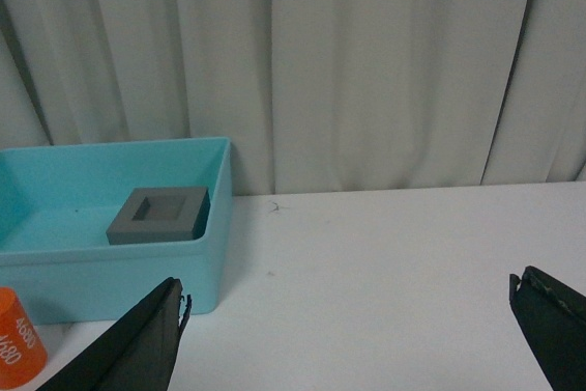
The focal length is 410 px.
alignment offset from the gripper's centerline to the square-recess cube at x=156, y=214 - Left by 16.9 cm and down by 18.7 cm
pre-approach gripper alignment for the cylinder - Left by 25.4 cm and down by 21.3 cm
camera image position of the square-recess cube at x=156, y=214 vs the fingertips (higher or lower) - Higher
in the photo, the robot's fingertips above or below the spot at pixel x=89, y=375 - Above
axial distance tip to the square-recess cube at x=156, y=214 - 31.0 cm
